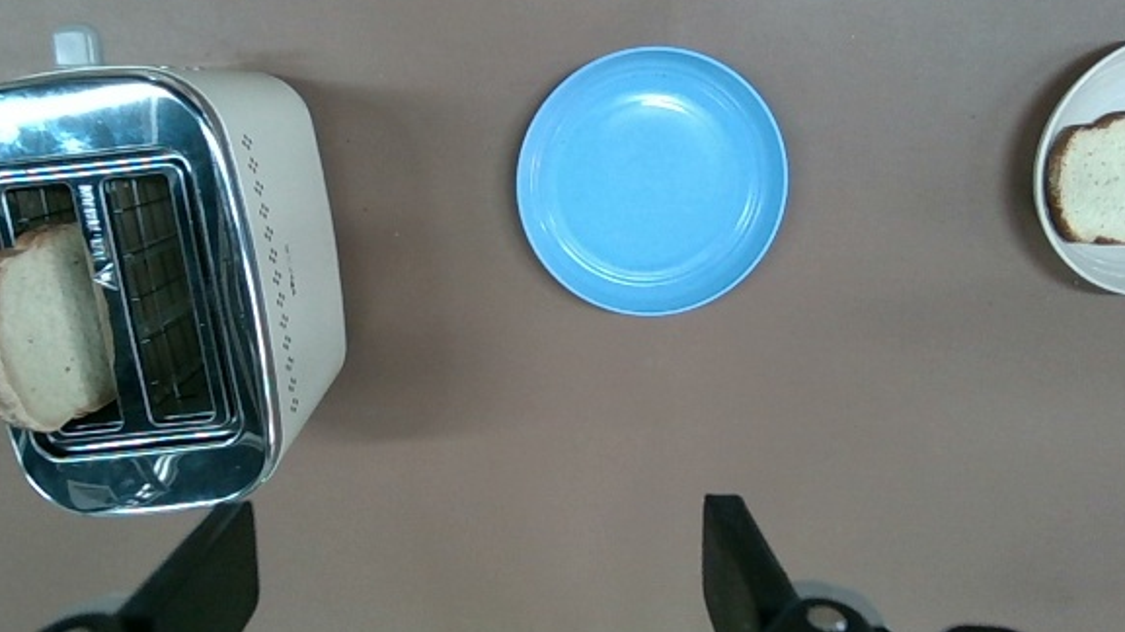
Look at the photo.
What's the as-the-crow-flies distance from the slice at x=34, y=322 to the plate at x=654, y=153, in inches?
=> 15.8 inches
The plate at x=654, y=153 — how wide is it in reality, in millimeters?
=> 199 millimeters
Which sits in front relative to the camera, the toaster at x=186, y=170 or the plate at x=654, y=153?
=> The toaster
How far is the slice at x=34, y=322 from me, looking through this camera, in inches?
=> 15.0 inches
